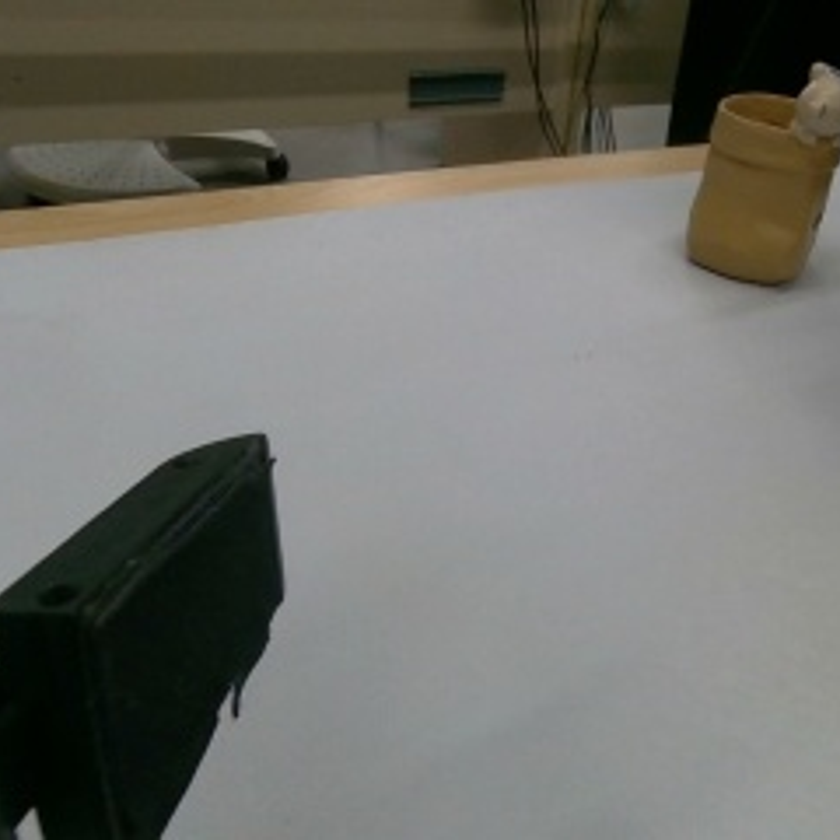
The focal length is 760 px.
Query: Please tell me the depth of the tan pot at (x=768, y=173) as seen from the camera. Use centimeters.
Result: About 36.9 centimeters
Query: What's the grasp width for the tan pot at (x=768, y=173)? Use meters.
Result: About 0.064 meters
